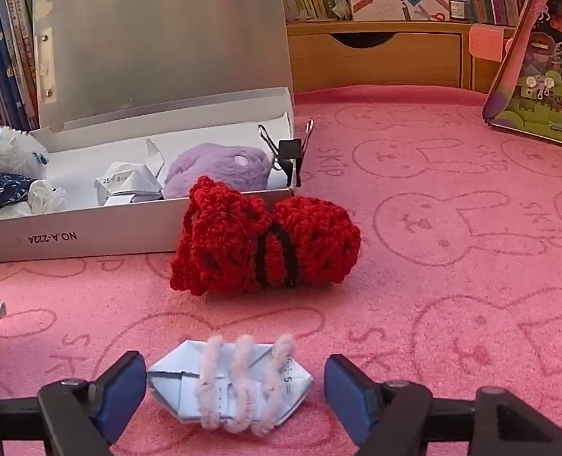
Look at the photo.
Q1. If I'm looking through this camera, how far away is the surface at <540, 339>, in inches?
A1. Looks like 6.6 in.

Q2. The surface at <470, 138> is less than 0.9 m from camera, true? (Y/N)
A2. Y

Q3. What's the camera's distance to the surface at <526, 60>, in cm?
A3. It's roughly 33.5 cm from the lens.

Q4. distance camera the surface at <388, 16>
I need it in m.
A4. About 0.444 m.

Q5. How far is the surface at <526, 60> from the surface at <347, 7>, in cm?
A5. The distance is about 23.0 cm.

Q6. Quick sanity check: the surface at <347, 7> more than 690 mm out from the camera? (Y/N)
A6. N

